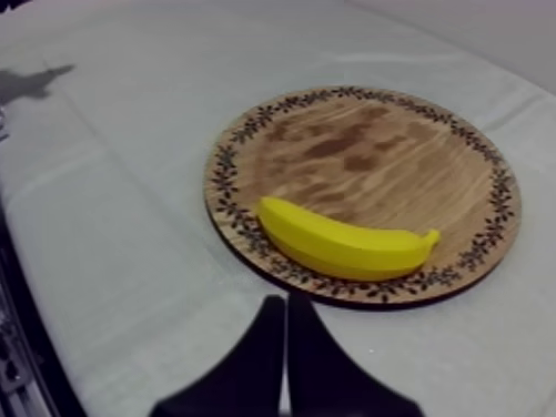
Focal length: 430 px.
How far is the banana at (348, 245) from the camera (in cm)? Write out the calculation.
Physical span ≈ 12.1 cm
Endpoints: (265, 229), (424, 261)
Apparent span = √((424 - 265)² + (261 - 229)²) = 162 px
Distance = focal length · physical span / apparent span = 430 · 12.1 / 162 = 32.1 cm
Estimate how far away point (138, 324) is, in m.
0.29
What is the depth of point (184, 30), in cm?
66.0
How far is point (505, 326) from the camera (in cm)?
29.3
